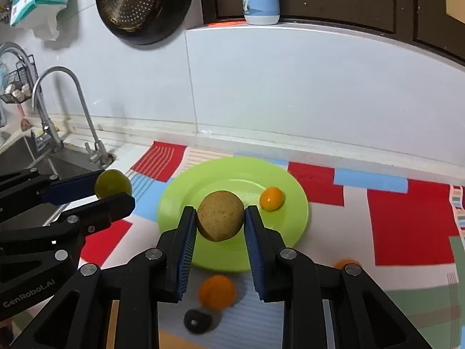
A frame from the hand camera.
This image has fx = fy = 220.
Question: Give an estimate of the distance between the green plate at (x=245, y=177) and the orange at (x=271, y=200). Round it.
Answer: They're about 8 cm apart.

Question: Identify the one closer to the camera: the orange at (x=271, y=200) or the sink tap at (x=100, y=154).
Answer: The orange, by the look of it.

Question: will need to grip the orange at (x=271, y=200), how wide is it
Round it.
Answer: I'd say 4 cm.

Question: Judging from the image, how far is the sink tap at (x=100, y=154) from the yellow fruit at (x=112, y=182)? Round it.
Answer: Around 37 cm.

